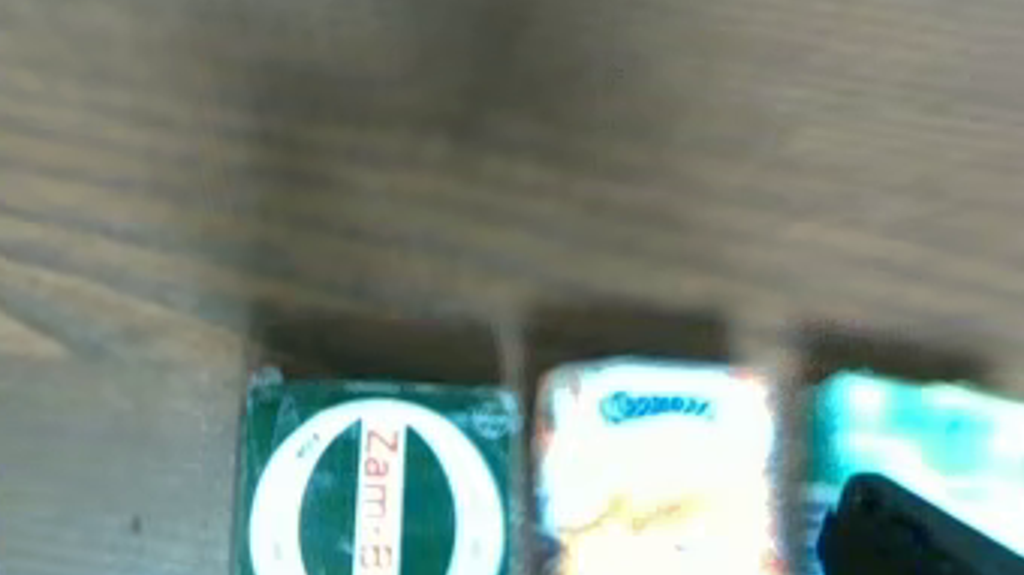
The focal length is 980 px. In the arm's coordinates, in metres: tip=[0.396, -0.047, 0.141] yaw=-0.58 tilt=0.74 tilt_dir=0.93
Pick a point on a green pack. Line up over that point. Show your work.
Green pack: at (374, 471)
Where the gripper would land: (357, 496)
Gap right in the image ≈ 0.003 m
Gap up in the image ≈ 0.006 m
Image right, in the arm's axes = (cos(yaw), sin(yaw)) = (cos(-0.58), sin(-0.58)) = (0.836, -0.548)
Image up, in the arm's axes = (-sin(yaw), cos(yaw)) = (0.548, 0.836)
Move = gap right * image right + gap up * image up = 0.003 * (0.836, -0.548) + 0.006 * (0.548, 0.836) = (0.006, 0.003) m
Target = tip + move = (0.396, -0.047) + (0.006, 0.003) = (0.402, -0.044) m
Distance to move = sqrt(0.006^2 + 0.003^2) = 0.007 m
Lined up already (within 0.02 m)? 0.007 < 0.02, so yes
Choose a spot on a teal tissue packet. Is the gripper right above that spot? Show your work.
Teal tissue packet: at (977, 447)
Where the gripper would land: (357, 496)
Gap right in the image ≈ 0.139 m
Gap up in the image ≈ 0.012 m
Image right, in the arm's axes = (cos(yaw), sin(yaw)) = (cos(-0.58), sin(-0.58)) = (0.836, -0.548)
Image up, in the arm's axes = (-sin(yaw), cos(yaw)) = (0.548, 0.836)
Move = gap right * image right + gap up * image up = 0.139 * (0.836, -0.548) + 0.012 * (0.548, 0.836) = (0.123, -0.066) m
Target = tip + move = (0.396, -0.047) + (0.123, -0.066) = (0.519, -0.113) m
Distance to move = sqrt(0.123^2 + (-0.066)^2) = 0.140 m
Lined up (within 0.02 m)? 0.140 >= 0.02, so no
